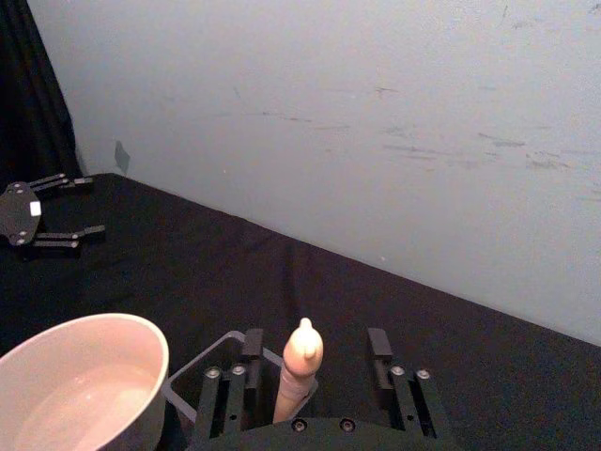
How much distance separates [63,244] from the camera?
0.344 meters

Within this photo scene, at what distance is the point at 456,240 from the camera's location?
0.406m

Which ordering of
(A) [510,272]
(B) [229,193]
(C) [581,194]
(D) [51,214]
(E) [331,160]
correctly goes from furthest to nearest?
(D) [51,214] → (B) [229,193] → (E) [331,160] → (A) [510,272] → (C) [581,194]

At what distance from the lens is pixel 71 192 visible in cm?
40.4

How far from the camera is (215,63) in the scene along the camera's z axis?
0.524m

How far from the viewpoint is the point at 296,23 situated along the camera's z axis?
42.0 centimetres

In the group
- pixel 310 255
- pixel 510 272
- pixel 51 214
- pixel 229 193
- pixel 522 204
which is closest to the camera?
pixel 522 204

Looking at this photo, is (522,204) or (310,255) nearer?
(522,204)

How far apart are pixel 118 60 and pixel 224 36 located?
0.291 metres

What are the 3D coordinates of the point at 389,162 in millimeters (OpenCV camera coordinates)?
(103, -72, 418)

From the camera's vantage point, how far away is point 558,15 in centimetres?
28.1

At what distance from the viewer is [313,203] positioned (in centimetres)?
51.5

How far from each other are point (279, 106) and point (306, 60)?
0.073 meters

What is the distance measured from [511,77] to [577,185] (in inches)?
4.31

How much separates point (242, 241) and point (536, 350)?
0.384 meters

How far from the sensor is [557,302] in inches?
14.37

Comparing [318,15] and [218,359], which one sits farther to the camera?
[318,15]

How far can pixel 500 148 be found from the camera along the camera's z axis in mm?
342

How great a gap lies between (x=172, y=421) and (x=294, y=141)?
0.347m

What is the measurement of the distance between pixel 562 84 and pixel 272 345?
34.2cm

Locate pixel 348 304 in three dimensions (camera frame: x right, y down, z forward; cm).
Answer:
(5.7, 9.0, 42.1)

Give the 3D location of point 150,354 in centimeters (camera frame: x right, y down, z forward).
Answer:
(-11.9, 10.3, 29.5)

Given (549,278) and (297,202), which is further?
(297,202)
